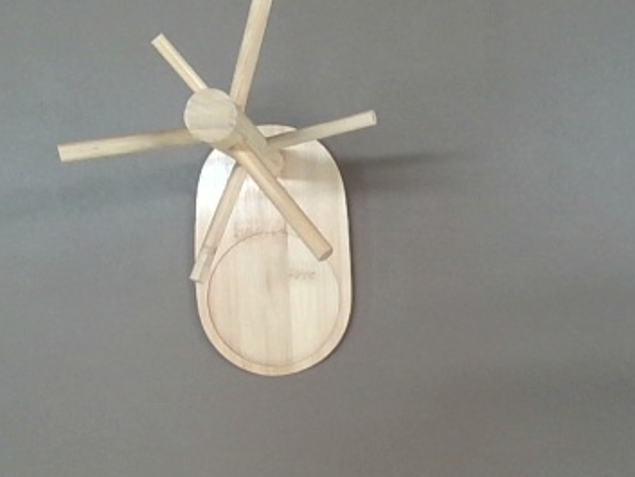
The spot at pixel column 486, row 252 is at a depth of 623 millimeters.
The spot at pixel column 587, row 459 is at a depth of 625 millimeters.
The spot at pixel column 488, row 281 is at a depth of 624 millimeters.
The spot at pixel column 126, row 378 is at a depth of 637 millimeters.
The spot at pixel column 324, row 395 is at a depth of 631 millimeters.
